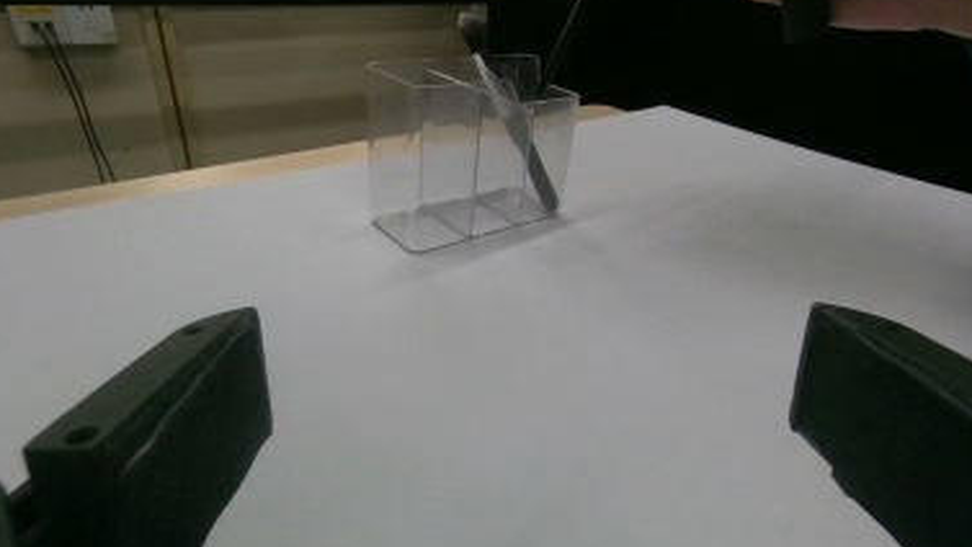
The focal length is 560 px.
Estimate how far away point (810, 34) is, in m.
0.339
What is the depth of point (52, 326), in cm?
26.2
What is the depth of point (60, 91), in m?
1.165
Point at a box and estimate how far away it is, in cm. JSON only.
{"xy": [470, 150], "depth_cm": 32.7}
